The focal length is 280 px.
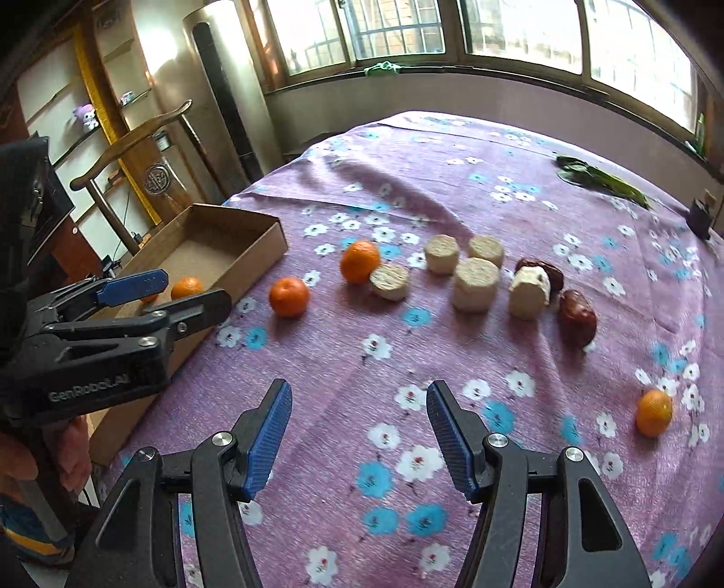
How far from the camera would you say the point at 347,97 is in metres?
1.242

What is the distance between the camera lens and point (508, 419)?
5.58 inches

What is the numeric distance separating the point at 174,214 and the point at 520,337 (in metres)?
0.905

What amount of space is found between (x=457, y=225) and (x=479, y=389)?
156 millimetres

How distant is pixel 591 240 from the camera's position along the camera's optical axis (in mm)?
216

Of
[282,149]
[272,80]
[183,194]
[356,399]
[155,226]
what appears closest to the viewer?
[356,399]

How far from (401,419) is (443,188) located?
0.918 ft

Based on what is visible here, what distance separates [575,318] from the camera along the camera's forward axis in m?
0.147

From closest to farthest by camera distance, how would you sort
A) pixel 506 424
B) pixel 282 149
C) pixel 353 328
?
pixel 506 424 < pixel 353 328 < pixel 282 149

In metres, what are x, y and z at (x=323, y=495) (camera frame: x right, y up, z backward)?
(-0.020, -0.108, -0.137)

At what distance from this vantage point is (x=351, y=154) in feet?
1.386

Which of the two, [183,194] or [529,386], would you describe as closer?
[529,386]

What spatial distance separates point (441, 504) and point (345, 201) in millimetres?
330

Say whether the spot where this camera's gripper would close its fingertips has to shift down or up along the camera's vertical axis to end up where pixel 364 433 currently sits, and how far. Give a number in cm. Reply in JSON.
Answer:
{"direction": "down", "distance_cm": 3.8}

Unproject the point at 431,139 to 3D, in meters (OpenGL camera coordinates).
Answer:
(0.140, 0.329, -0.441)

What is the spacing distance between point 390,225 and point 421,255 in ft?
0.198

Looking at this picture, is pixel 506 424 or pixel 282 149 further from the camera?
pixel 282 149

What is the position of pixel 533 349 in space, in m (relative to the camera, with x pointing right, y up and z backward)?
(0.120, -0.026, -0.162)

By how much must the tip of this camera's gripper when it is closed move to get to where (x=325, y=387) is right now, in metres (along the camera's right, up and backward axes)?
(-0.023, -0.014, -0.052)

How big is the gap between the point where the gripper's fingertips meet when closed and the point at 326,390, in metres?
0.057

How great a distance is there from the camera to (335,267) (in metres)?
0.257

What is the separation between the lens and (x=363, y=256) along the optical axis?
0.214 metres

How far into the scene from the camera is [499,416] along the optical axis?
14.4 centimetres

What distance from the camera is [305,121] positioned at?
60.74 inches

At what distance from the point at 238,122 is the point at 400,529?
6.597ft

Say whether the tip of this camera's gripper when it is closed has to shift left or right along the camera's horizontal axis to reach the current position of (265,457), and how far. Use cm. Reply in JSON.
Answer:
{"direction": "left", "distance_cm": 3.2}

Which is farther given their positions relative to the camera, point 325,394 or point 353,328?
point 353,328
